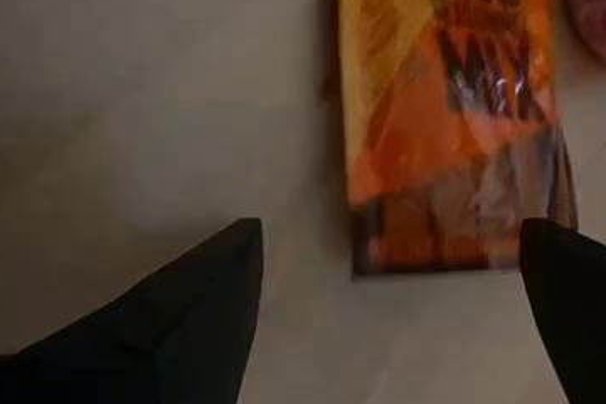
<question>Quick one: lateral offset from the jaws to the packet at 453,143?</question>
<answer>1.6 cm to the right</answer>
<question>how far till the fingertips are even with the packet at 453,143</question>
<answer>About 2.9 cm</answer>
